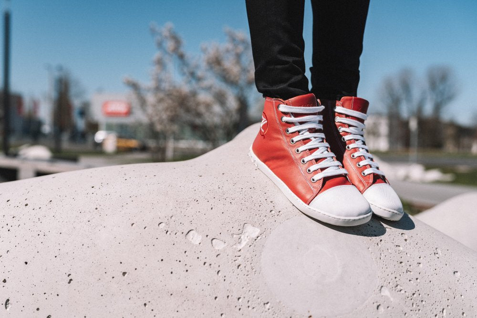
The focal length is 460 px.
real length of the white rubber toe cap located at (x=342, y=202), in cm? Reply in plain English.

The longest side of the white rubber toe cap located at (x=342, y=202) is approximately 9.4 cm.

the red leather upper located at (x=285, y=152) broader than 5 cm
Reply YES or NO.

YES

Is the pair of red sneakers more than 17 cm wide, edge to edge? Reply YES or NO.

YES

What is the length of the pair of red sneakers at its widest or tallest, whichever is longer, in cm? Reply in plain English.

From one end to the other, the pair of red sneakers is roughly 31.8 cm.

How far away from the viewer does the pair of red sneakers sit, in cm? Reply in plain English.

The pair of red sneakers has a depth from the camera of 82.2 cm.

